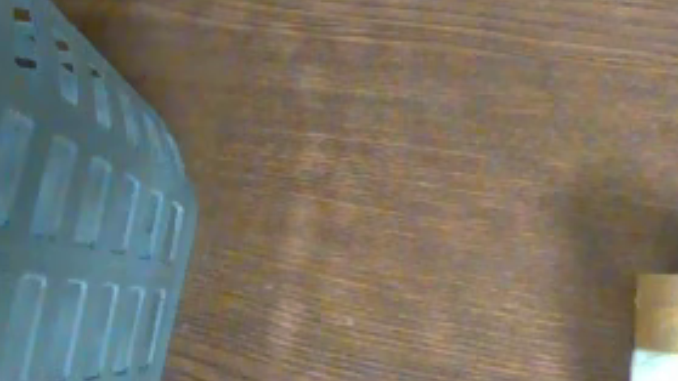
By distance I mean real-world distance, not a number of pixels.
The vector from the point at (606, 316) to the point at (377, 243) has a length of 0.094 meters.
The vector from the point at (100, 168) to the point at (385, 178) has a length of 0.129 meters.
The vector from the point at (394, 168) to the point at (331, 183) has a length of 0.028 meters.
Relative to the camera, the point at (606, 316) sits at a depth of 0.304 meters.
From where the picture was taken, the point at (331, 183) is about 0.338 meters away.
The z-distance from the camera to the point at (100, 168) is 0.241 meters.
The distance from the camera to the point at (628, 202) is 0.309 meters.
The camera is separated from the point at (385, 178) by 0.333 meters.
